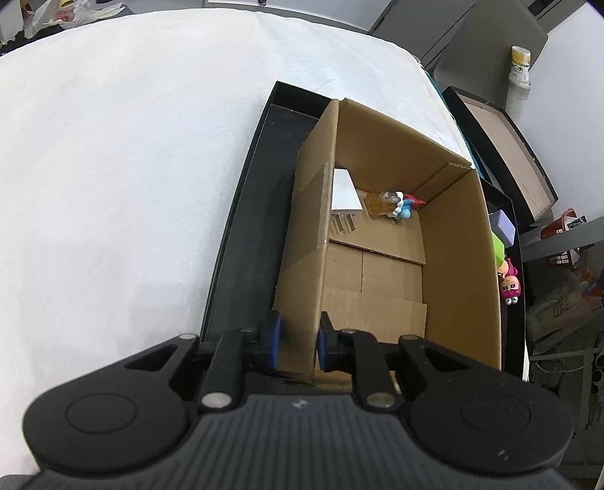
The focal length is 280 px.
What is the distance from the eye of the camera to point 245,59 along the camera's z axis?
11.16 inches

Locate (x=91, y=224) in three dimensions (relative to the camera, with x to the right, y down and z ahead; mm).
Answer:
(-165, -22, 178)

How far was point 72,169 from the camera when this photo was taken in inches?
7.12

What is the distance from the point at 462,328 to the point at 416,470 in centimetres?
18.8

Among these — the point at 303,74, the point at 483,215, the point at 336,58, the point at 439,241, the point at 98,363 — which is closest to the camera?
the point at 98,363

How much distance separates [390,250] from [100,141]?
0.29 m

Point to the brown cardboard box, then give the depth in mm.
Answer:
(459,271), 208 mm

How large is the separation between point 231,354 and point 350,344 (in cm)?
4.2

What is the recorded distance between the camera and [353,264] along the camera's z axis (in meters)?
0.23

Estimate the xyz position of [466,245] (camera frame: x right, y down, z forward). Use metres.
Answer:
(0.140, -0.005, 0.206)

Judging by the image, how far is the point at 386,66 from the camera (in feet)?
1.26

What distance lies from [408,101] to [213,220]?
1.147 feet

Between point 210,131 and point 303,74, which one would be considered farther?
point 303,74

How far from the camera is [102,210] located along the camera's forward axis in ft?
0.60

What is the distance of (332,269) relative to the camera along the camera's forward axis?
0.22 metres

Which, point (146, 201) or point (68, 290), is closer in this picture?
point (68, 290)

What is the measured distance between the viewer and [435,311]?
0.22 meters

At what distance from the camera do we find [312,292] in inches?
5.24
